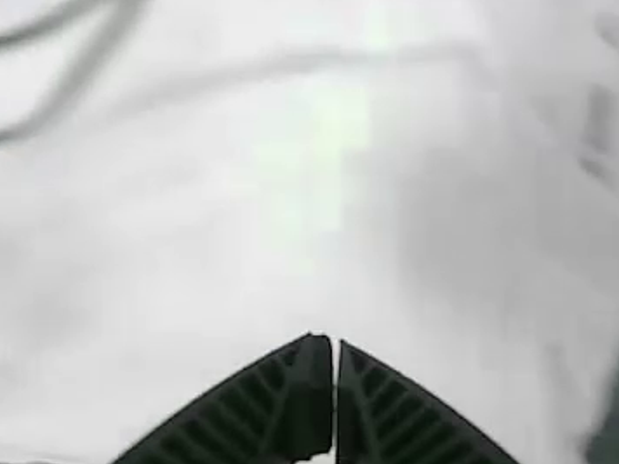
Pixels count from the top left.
The range from the camera to the spot at (139, 9) is 0.163 m.
The 3D distance between the spot at (65, 450) and the spot at (326, 383) comes to 0.087 m.
The depth of the spot at (468, 244) is 0.173 m.
The depth of the spot at (207, 346) is 0.178 m.
The distance between the lens and the spot at (232, 395) is 0.115 m.
The spot at (326, 383) lies at roughly 0.123 m from the camera.
The depth of the spot at (65, 450) is 0.183 m.
From where the picture was taken, the spot at (553, 212) is about 0.171 m away.
